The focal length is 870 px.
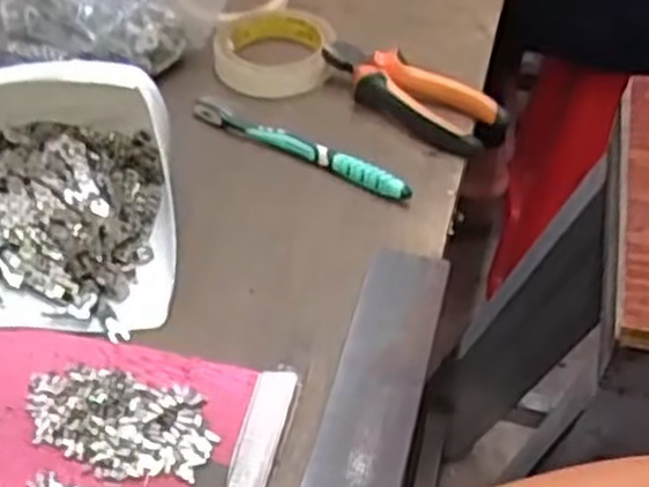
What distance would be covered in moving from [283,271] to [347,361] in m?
0.09

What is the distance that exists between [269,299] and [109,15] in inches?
10.97

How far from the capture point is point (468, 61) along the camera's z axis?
80.7 centimetres

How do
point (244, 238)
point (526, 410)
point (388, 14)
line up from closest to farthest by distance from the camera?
1. point (244, 238)
2. point (388, 14)
3. point (526, 410)

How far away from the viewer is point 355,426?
47.0 cm

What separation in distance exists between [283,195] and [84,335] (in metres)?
0.18

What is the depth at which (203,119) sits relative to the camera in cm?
67.5

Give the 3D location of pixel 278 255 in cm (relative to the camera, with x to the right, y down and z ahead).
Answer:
(-3.1, 0.9, 57.8)

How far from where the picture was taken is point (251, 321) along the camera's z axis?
538mm

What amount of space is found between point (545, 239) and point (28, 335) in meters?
0.57

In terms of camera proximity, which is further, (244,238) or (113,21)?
(113,21)

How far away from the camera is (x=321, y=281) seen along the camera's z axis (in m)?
0.56

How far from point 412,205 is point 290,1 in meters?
0.30

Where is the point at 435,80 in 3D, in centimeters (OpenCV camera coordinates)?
(8.1, -12.0, 69.1)

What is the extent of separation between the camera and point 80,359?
0.49 m

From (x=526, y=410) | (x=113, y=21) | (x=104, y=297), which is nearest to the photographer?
(x=104, y=297)

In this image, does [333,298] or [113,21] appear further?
[113,21]

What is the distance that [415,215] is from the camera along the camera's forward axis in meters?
0.61

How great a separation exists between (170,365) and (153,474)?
0.07m

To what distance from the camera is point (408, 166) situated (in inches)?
25.83

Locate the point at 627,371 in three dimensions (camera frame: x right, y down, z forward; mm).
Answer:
(203, 88, 611)

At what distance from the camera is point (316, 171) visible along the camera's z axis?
25.05 inches

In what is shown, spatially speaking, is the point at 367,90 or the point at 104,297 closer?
the point at 104,297
